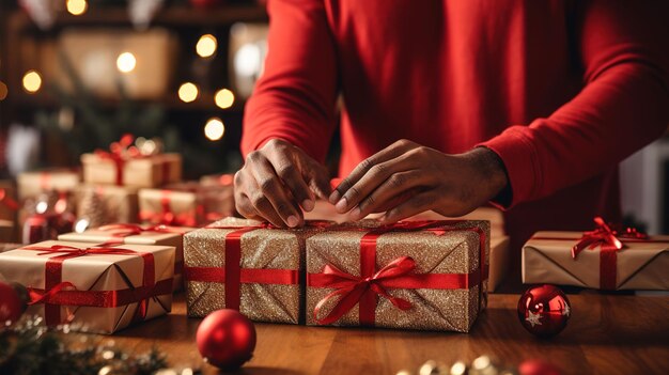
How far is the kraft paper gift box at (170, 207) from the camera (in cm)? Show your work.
Endpoints: (138, 205), (196, 209)
Real span ≈ 12.7 cm
Span in pixels = √((196 − 138)² + (209 − 205)²) = 58 px
Focal length ≈ 820 px
Depth = focal length × real span / span in pixels = 820 × 12.7 / 58 = 179.6 cm
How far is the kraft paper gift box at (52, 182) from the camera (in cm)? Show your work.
Endpoints: (17, 188), (79, 175)
Real span ≈ 16.5 cm
Span in pixels = √((79 − 17)² + (188 − 175)²) = 63 px
Depth = focal length × real span / span in pixels = 820 × 16.5 / 63 = 214.8 cm
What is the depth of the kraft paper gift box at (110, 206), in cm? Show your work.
Endpoints: (75, 205), (138, 205)
Real span ≈ 14.4 cm
Span in pixels = 138 − 75 = 63 px
Depth = focal length × real span / span in pixels = 820 × 14.4 / 63 = 187.4 cm
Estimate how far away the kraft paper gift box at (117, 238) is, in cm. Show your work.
Endpoints: (57, 236), (183, 260)
Real span ≈ 18.8 cm
Span in pixels = √((183 − 57)² + (260 − 236)²) = 128 px
Depth = focal length × real span / span in pixels = 820 × 18.8 / 128 = 120.4 cm
